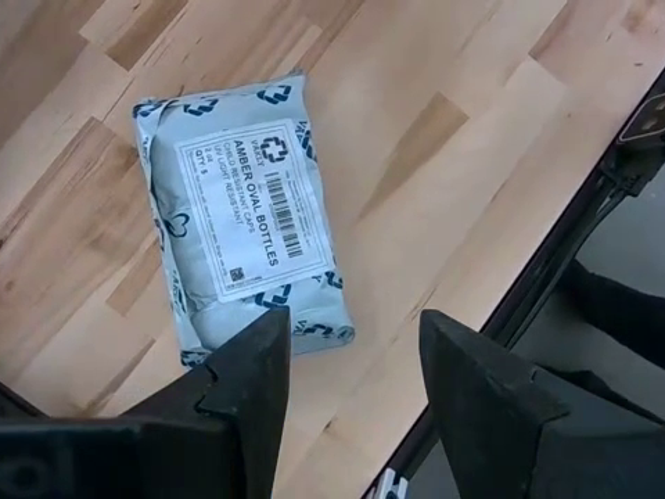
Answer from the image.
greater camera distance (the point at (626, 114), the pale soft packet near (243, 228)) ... The point at (626, 114)
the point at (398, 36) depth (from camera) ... 13.3 inches
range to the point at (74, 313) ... 11.9 inches
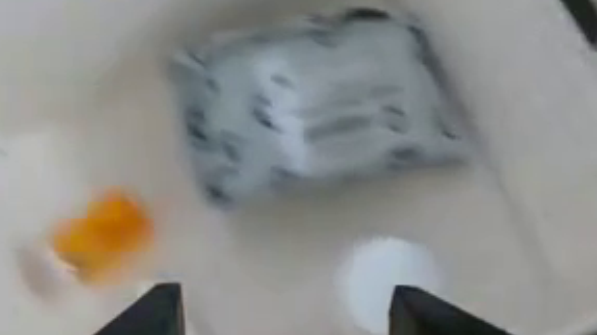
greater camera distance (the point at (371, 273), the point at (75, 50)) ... The point at (75, 50)
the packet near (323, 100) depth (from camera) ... 17.5 inches
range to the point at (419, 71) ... 18.7 inches
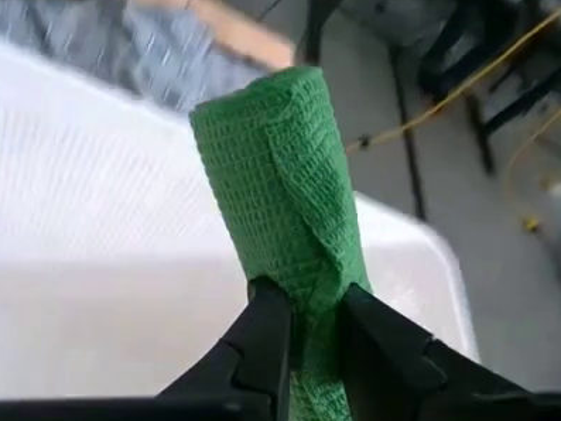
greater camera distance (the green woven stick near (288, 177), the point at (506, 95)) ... The point at (506, 95)
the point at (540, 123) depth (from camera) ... 139.4 inches
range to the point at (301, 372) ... 3.9 inches
